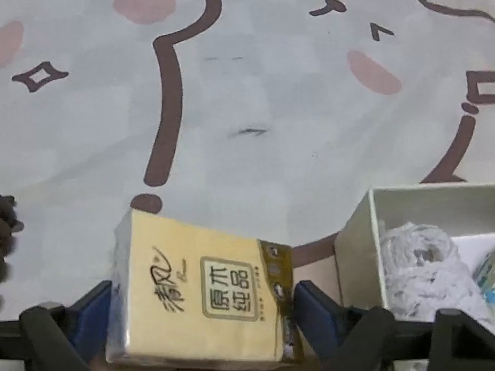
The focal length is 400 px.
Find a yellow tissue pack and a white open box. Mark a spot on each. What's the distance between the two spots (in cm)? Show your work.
Yellow tissue pack: at (201, 300), depth ~ 12.1 cm
White open box: at (361, 236), depth ~ 15.0 cm
Difference across the image ~ 6.5 cm
Depth difference = 15.0 - 12.1 = 2.9 cm
Total distance = sqrt(difference across the image**2 + depth difference**2) = sqrt(6.5**2 + 2.9**2) = 7.1 cm
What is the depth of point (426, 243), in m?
0.145
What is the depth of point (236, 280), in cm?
13.0
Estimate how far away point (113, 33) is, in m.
0.246
